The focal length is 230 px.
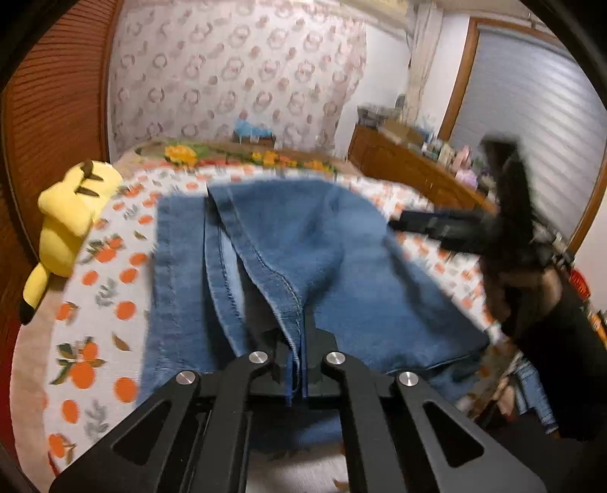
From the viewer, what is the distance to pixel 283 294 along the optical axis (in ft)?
0.381

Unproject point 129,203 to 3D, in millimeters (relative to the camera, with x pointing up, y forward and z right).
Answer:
(73, 266, -240)

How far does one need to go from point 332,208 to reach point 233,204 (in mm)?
99

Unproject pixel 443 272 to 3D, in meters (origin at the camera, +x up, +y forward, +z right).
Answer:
(-0.027, 0.309, 0.224)

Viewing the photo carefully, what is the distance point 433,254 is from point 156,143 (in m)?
1.414

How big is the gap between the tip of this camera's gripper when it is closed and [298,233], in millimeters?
74

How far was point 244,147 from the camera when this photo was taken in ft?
4.379

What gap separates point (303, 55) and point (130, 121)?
5.216 feet

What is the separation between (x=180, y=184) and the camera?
1.070ft

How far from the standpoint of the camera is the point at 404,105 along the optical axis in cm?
170.5

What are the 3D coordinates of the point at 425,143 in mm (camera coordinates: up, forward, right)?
(935, 1598, 1071)

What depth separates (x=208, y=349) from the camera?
0.139 m

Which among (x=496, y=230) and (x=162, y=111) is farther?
(x=162, y=111)

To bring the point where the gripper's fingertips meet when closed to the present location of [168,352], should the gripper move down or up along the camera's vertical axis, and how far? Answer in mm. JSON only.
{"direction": "down", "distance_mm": 32}

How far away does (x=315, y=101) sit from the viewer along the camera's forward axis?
5.853 ft

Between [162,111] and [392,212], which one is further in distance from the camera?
[162,111]

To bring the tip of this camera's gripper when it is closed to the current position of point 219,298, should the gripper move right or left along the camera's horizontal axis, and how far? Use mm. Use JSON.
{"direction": "left", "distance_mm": 42}

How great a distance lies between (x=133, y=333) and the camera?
147 mm

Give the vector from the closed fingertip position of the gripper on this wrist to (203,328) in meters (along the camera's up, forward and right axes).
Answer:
(-0.017, 0.019, -0.065)

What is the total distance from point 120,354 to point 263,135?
1958mm

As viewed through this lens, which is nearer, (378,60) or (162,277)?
(162,277)

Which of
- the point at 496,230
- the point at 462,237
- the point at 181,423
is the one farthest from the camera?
the point at 462,237

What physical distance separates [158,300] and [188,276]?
0.031 m

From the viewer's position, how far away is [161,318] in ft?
0.483

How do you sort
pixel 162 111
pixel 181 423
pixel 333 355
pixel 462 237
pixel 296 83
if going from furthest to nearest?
pixel 296 83, pixel 162 111, pixel 462 237, pixel 333 355, pixel 181 423

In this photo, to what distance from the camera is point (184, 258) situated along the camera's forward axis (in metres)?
0.174

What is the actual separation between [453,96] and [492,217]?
2.099 m
